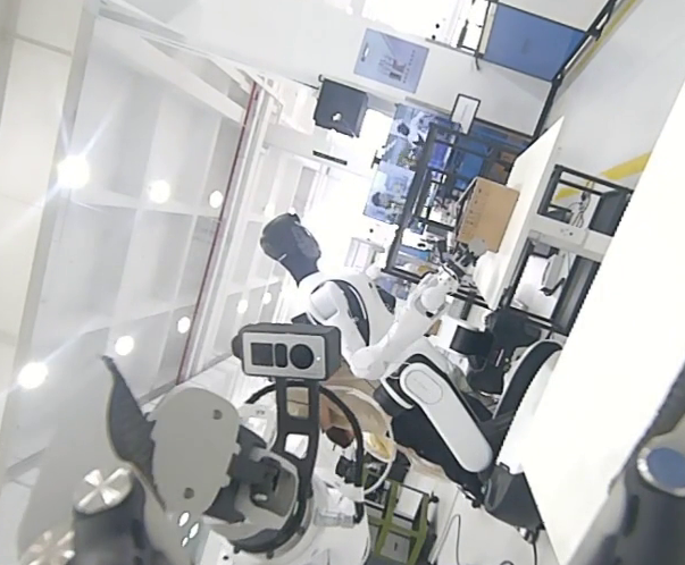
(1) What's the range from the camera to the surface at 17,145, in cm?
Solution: I'd estimate 347.5 cm.
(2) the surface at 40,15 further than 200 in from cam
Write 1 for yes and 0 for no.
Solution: 0
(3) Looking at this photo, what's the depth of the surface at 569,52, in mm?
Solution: About 4460 mm from the camera.
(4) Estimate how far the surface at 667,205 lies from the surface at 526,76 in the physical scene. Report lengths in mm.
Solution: Close to 5057 mm.
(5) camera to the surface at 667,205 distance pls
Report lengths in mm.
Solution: Looks like 473 mm.
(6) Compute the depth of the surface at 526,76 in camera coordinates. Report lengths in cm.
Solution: About 492.1 cm.
